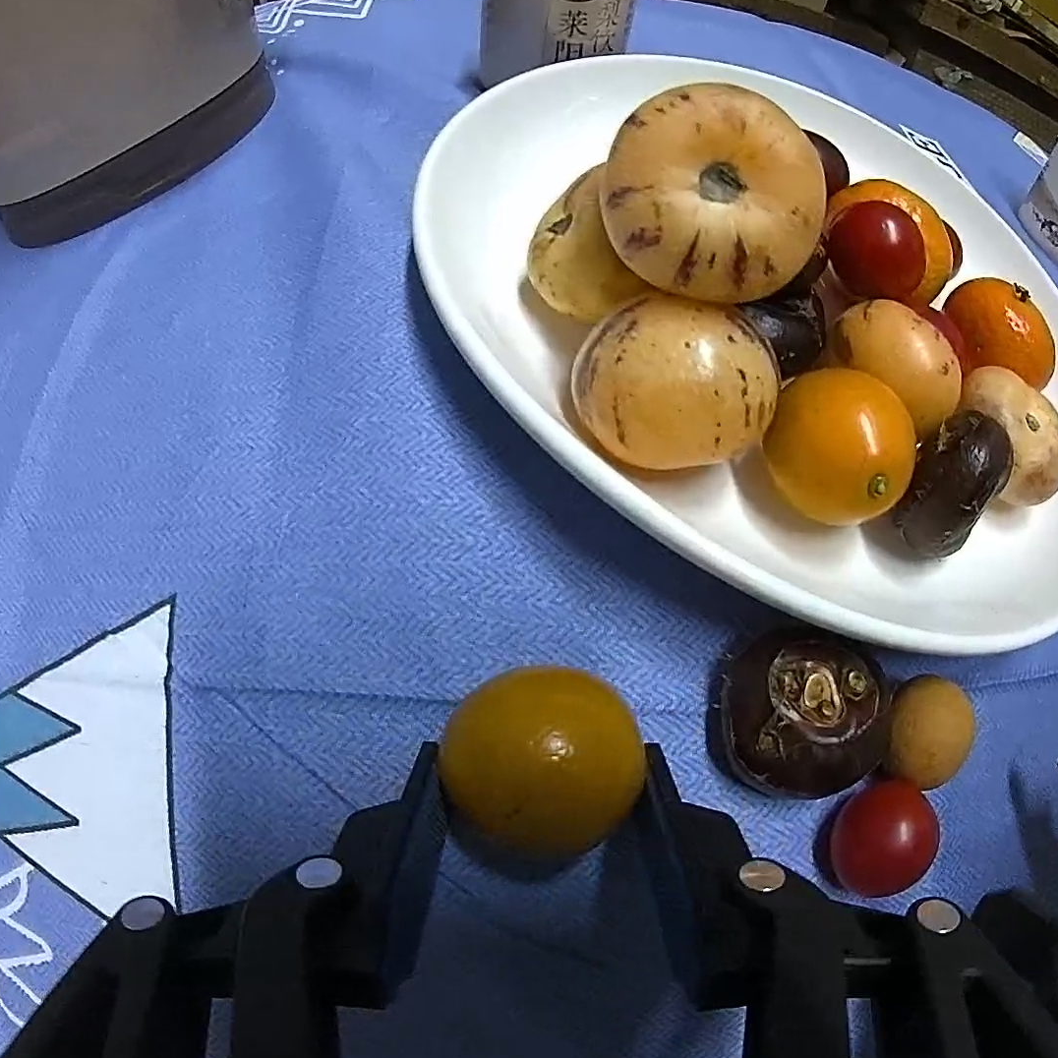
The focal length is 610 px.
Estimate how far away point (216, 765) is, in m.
0.12
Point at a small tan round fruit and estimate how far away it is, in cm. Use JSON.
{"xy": [929, 731], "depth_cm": 11.5}
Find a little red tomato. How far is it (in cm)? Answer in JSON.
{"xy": [885, 836], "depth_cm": 10.9}
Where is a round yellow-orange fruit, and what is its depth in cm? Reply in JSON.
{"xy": [541, 760], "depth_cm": 9.6}
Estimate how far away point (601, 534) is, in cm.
14.3
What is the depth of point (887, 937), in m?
0.07
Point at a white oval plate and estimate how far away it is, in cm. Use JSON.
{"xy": [501, 264], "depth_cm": 14.7}
